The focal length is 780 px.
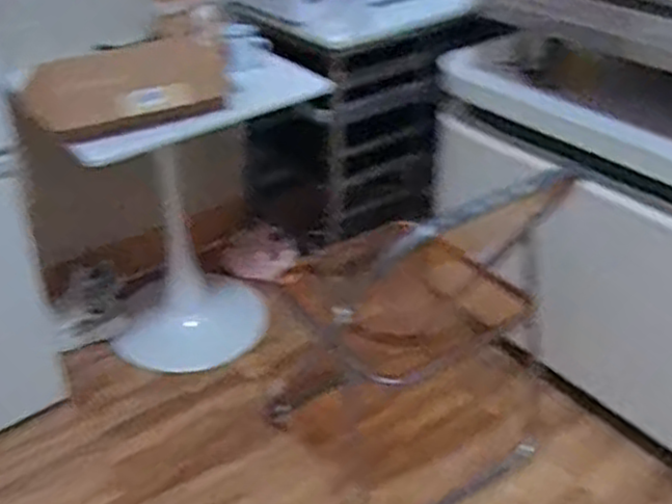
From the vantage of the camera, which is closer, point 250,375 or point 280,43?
point 280,43

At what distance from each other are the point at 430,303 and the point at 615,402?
422 millimetres

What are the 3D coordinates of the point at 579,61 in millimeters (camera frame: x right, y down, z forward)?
(501, -400, 1706)

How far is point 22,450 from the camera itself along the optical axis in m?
1.71

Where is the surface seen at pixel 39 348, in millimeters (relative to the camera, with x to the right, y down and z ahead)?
(-718, 234, 1814)

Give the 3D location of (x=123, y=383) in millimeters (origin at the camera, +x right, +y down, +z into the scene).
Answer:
(-537, 330, 1905)

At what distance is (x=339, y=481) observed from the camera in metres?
1.69

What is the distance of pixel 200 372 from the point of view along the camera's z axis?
2007 mm

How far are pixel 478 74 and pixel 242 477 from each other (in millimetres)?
1069

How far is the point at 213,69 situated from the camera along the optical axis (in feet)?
4.87

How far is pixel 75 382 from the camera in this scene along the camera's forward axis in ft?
6.10

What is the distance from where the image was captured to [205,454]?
1.75m

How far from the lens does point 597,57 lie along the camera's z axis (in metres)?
1.68

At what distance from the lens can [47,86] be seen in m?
1.40

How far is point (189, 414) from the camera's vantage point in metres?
1.85

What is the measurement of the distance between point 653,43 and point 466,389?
0.85 meters

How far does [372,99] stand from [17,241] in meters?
0.91

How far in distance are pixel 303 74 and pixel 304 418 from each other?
30.85 inches

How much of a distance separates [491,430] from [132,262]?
1072 mm
